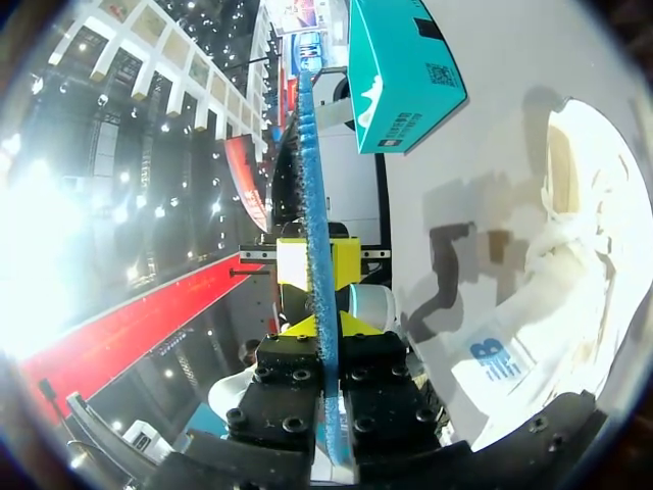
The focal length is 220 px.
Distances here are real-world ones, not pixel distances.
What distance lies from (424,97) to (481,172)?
13.9 cm

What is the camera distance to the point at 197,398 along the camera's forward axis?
368.9 cm

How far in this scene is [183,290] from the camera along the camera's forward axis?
163.39 inches

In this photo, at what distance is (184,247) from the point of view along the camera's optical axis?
445.1 cm

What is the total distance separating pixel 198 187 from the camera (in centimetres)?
494.3

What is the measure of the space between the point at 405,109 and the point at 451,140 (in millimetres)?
100

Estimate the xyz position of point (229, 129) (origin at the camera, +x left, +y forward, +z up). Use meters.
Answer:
(3.202, 5.667, 3.315)

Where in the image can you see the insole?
(311, 184)

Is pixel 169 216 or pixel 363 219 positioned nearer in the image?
pixel 363 219

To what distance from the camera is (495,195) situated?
227mm

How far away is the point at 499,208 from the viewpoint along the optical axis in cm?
22.1

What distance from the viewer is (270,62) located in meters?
5.700

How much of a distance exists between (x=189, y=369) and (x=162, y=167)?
196.02 inches

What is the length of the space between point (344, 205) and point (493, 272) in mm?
2339

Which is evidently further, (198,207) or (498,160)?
(198,207)

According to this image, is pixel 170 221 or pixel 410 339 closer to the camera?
pixel 410 339

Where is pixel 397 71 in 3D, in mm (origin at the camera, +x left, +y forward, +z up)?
(-93, 230, 228)

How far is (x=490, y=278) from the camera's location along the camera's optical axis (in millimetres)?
248
